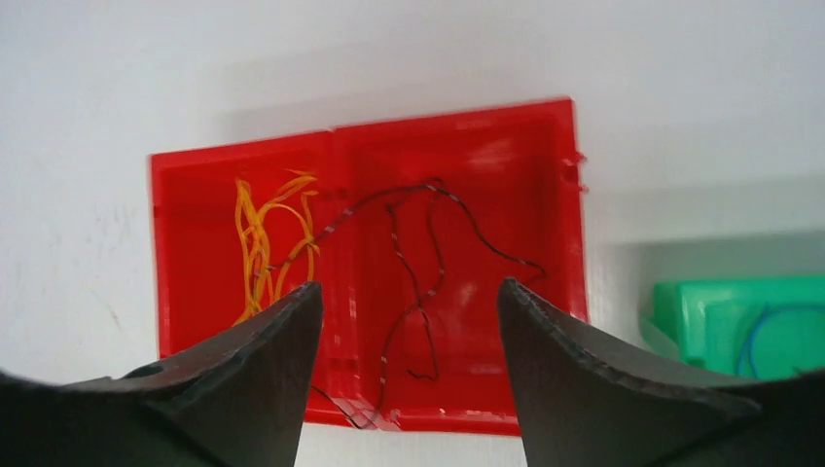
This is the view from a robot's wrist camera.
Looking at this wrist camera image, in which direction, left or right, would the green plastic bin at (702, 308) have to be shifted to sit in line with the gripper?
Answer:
left
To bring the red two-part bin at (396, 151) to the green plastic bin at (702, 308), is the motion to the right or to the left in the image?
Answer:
right
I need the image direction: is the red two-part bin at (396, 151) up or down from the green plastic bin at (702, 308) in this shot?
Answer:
up
